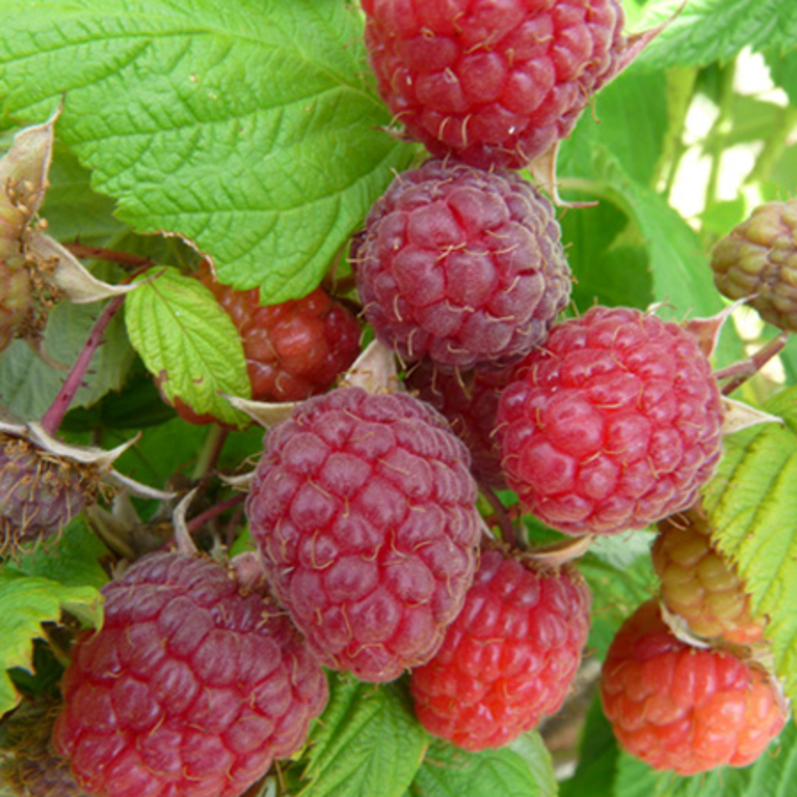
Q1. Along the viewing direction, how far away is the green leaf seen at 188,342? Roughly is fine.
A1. 124 mm

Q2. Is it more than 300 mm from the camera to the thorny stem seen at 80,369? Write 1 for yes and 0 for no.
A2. 0

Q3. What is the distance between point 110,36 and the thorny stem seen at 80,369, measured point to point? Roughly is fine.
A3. 29 mm

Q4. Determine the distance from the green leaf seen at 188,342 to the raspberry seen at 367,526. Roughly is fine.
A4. 26 mm

